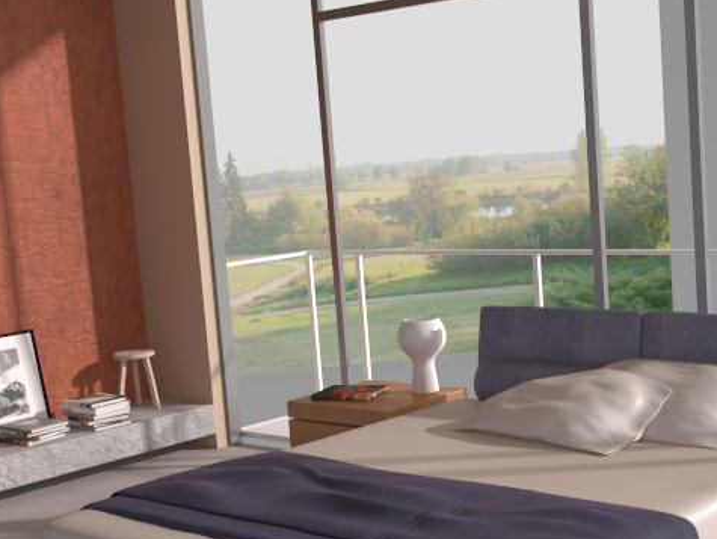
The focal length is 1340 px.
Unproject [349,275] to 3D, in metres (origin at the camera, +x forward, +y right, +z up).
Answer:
(25.02, -0.17, -0.12)

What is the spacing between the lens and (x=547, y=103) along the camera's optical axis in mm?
25173

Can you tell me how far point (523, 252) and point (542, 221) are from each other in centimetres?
1829

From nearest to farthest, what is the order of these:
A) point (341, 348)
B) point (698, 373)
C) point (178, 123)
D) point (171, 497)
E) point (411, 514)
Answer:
point (411, 514), point (171, 497), point (698, 373), point (341, 348), point (178, 123)

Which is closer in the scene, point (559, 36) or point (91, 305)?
point (91, 305)

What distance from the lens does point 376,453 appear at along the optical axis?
4979 mm

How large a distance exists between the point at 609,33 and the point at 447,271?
5.36 m

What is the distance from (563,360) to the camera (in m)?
5.65

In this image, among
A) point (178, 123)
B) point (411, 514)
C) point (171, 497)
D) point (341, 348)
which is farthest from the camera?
point (178, 123)

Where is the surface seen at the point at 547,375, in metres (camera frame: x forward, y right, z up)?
(5.49, 0.78, -0.44)

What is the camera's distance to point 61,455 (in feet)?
23.4

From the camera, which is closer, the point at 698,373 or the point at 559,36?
the point at 698,373

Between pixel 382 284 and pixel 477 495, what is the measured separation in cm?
2092

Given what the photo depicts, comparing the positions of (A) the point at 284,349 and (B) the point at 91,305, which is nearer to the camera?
(B) the point at 91,305

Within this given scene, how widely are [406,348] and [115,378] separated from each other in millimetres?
2652

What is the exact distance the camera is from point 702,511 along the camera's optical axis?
13.1 feet

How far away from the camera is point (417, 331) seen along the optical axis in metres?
6.03

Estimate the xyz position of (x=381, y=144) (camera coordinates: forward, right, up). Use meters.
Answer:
(24.89, 0.42, 2.31)

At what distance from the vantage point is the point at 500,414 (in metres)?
5.10

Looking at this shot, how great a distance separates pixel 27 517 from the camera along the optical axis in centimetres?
669

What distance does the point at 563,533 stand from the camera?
3689 mm

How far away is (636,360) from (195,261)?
3.32m

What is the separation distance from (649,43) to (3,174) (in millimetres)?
19627
